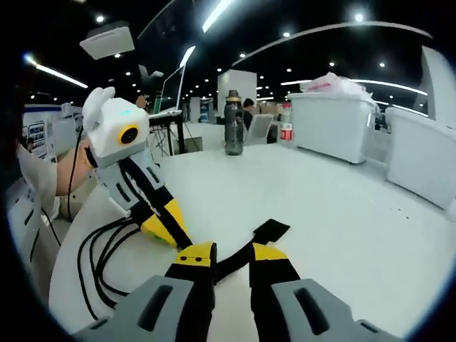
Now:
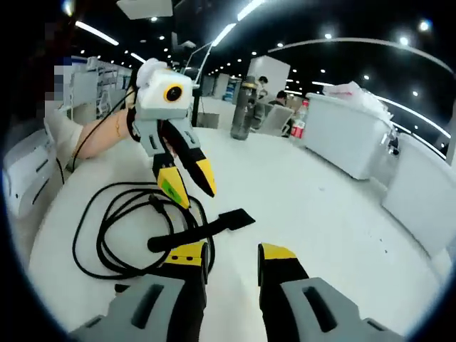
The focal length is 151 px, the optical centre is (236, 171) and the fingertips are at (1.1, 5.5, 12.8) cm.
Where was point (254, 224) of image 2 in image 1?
[289, 229]
